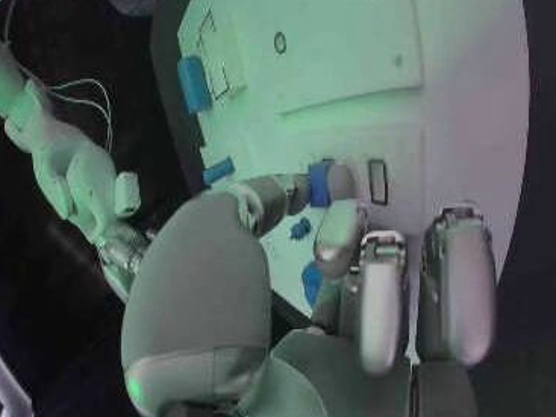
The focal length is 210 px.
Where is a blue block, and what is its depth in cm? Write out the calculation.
Position in the image: (191, 70)
Edges: (186, 56), (200, 109)
Apparent span = √((200 − 186)² + (109 − 56)²) = 55 px
Actual span ≈ 6.1 cm
Distance = focal length × actual span ÷ apparent span = 210 × 6.1 ÷ 55 = 23.3 cm
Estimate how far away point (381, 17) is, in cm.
8.0
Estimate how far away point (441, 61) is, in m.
0.073
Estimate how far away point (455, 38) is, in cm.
6.4
